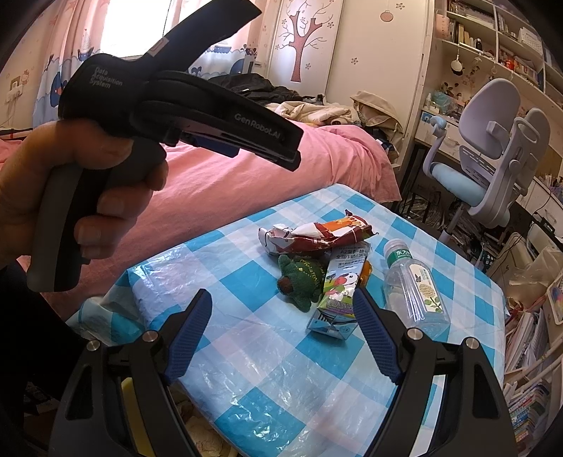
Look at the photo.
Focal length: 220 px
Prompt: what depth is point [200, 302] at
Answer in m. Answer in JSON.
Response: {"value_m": 0.103}

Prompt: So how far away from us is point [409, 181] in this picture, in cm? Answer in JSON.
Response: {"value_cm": 130.5}

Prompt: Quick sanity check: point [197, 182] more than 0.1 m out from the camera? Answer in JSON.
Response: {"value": true}

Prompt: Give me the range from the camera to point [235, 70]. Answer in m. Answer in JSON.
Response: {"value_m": 1.255}

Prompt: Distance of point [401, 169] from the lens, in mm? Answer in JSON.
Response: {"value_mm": 1132}

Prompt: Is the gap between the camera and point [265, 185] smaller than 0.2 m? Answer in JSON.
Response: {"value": false}

